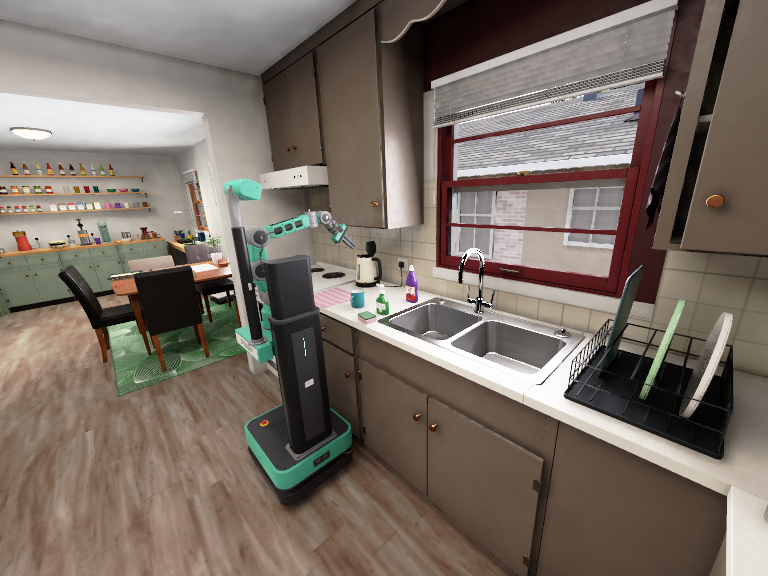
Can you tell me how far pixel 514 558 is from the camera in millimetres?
1170

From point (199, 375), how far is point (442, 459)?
2456 mm

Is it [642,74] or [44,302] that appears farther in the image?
[44,302]

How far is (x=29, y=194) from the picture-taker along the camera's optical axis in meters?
4.86

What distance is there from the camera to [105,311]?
3.23 m

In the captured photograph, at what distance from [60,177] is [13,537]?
5983mm

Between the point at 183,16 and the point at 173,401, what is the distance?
2565 millimetres

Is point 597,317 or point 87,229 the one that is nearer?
point 597,317

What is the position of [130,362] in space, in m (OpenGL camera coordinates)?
(-2.567, -0.755, -3.105)

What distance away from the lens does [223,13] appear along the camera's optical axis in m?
1.56

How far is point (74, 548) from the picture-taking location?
4.712 feet

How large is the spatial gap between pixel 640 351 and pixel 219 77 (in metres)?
2.97

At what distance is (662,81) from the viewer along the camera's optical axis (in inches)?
40.62

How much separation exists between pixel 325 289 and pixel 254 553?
1.44 m

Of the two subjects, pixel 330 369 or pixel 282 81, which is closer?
pixel 330 369

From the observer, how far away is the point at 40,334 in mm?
3902

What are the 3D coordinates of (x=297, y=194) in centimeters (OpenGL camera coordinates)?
(-77.6, 83.9, -275.2)

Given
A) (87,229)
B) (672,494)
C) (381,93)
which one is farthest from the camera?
(87,229)

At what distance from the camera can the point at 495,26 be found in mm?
1367

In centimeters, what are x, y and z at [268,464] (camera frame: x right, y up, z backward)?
(-58.2, -89.0, -154.6)

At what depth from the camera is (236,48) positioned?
1924mm

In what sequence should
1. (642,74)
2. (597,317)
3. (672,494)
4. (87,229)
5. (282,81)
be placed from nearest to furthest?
(672,494) < (642,74) < (597,317) < (282,81) < (87,229)

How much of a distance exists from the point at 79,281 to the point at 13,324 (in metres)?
2.61
